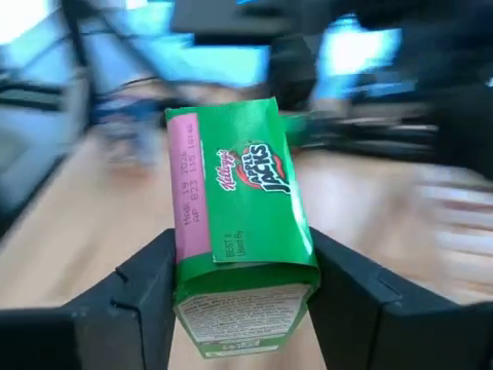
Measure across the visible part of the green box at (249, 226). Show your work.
Physical size ≈ 3.5 cm
Edge pixels: (175, 235), (305, 220)
Size in pixels = √((305 − 175)² + (235 − 220)²) = 131 px
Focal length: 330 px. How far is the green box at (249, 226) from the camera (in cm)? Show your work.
Depth = focal length × physical size ÷ size in pixels = 330 × 3.5 ÷ 131 = 8.8 cm
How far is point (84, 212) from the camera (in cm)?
49.1
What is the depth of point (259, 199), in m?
0.092
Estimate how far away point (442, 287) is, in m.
0.232
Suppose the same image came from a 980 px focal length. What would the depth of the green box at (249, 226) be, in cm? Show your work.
Depth = focal length × physical size ÷ size in pixels = 980 × 3.5 ÷ 131 = 26.2 cm
